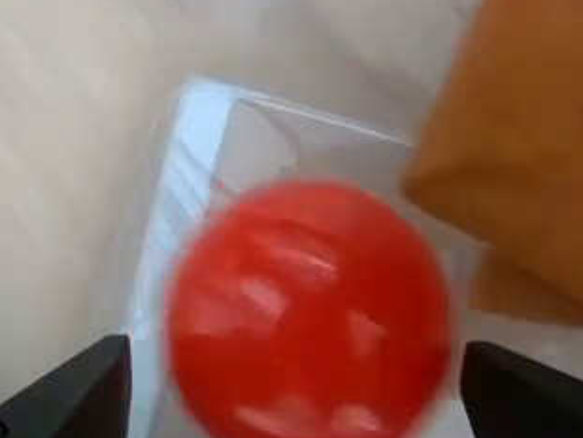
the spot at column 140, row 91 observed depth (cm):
14.7
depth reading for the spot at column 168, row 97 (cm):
14.6
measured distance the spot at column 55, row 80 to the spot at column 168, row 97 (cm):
2.9
